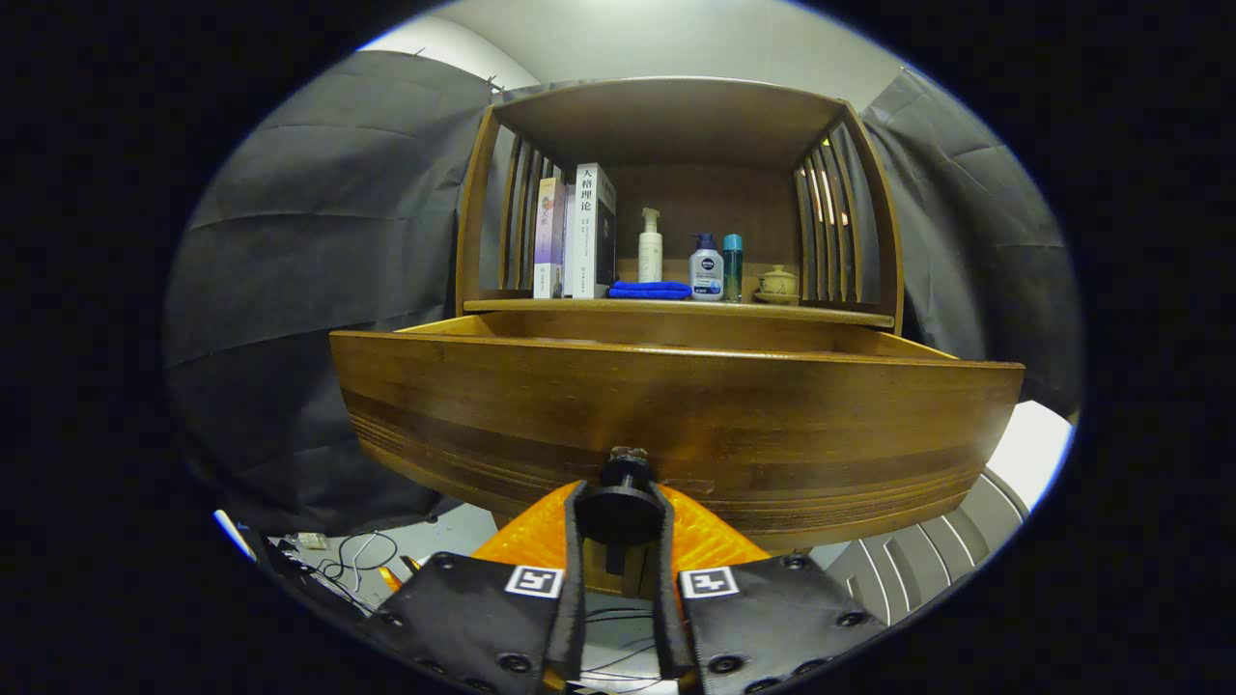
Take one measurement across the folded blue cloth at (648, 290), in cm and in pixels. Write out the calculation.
Actual span ≈ 13.6 cm
Edges: (608, 290), (691, 290)
Span in the image = 691 − 608 = 83 px
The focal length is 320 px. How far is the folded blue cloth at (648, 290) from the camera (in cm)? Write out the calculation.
Depth = focal length × actual span ÷ span in the image = 320 × 13.6 ÷ 83 = 52.4 cm
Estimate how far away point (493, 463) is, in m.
0.165
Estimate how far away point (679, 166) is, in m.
0.588
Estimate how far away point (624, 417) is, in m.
0.137
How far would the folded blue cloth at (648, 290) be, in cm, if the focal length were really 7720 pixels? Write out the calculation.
Depth = focal length × actual span ÷ span in the image = 7720 × 13.6 ÷ 83 = 1265.0 cm
